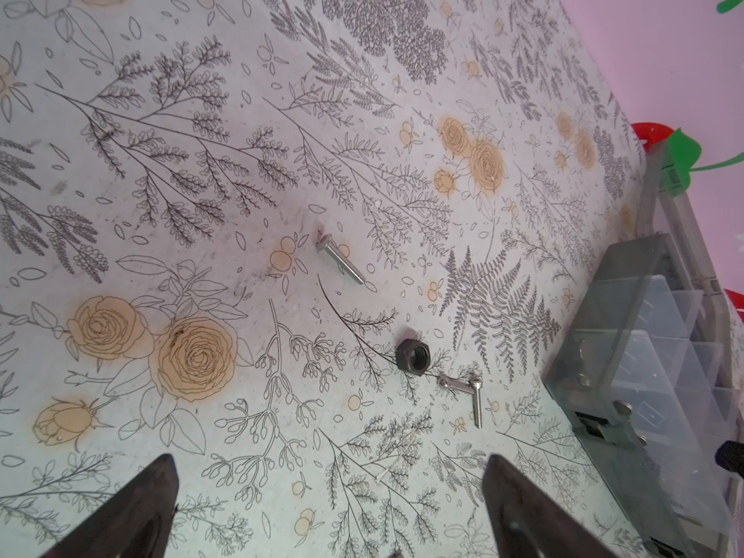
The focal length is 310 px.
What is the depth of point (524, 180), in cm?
28.8
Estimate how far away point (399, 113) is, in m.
0.226
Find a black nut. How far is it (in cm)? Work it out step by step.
Location: (411, 353)
Edge pixels: (395, 350), (430, 361)
Span in the image = sqrt((430 - 395)^2 + (361 - 350)^2) = 37 px
True span ≈ 2.6 cm
Distance = focal length * true span / span in the image = 310 * 2.6 / 37 = 21.8 cm
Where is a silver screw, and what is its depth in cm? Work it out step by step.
Location: (324, 245)
Edge pixels: (321, 238), (353, 279)
Span in the image = sqrt((353 - 321)^2 + (279 - 238)^2) = 52 px
True span ≈ 3.3 cm
Distance = focal length * true span / span in the image = 310 * 3.3 / 52 = 19.7 cm
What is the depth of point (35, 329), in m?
0.131
